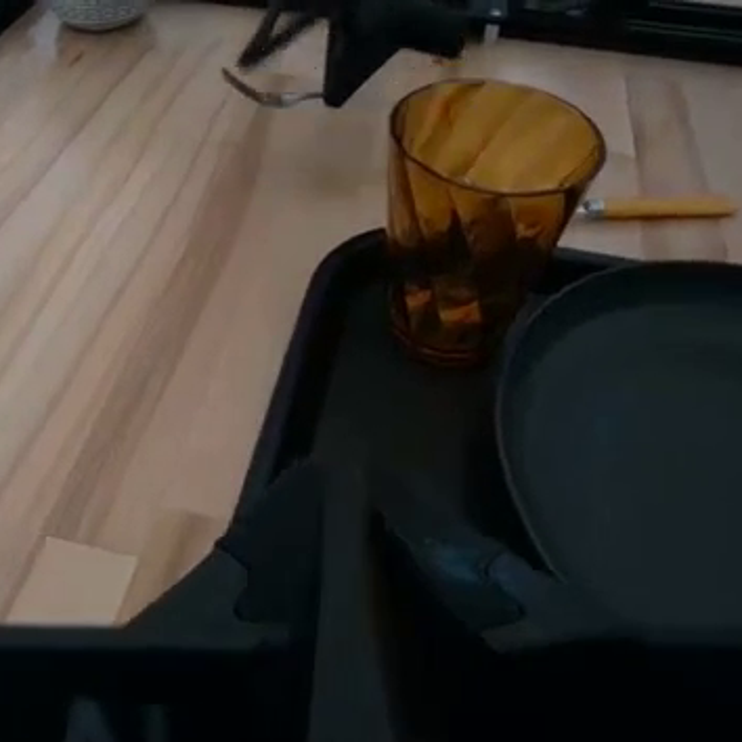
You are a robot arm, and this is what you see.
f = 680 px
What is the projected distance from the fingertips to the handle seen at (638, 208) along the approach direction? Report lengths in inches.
About 13.6 inches

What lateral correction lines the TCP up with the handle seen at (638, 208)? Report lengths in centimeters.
21.3 centimeters right

